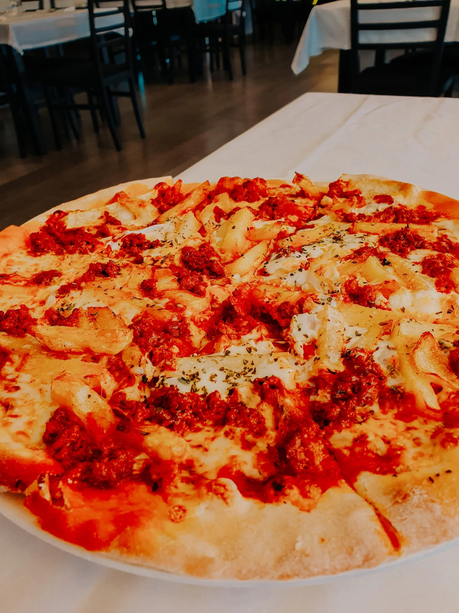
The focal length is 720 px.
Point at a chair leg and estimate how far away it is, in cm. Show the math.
Position in the image: (52, 119)
Edge pixels: (45, 86), (60, 150)
Apparent size = √((60 − 45)² + (150 − 86)²) = 66 px
Physical size ≈ 41.0 cm
Distance = focal length × physical size ÷ apparent size = 720 × 41.0 ÷ 66 = 447.3 cm
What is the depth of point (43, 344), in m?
1.159
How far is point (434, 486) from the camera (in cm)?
87.9
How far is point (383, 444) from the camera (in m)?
0.960
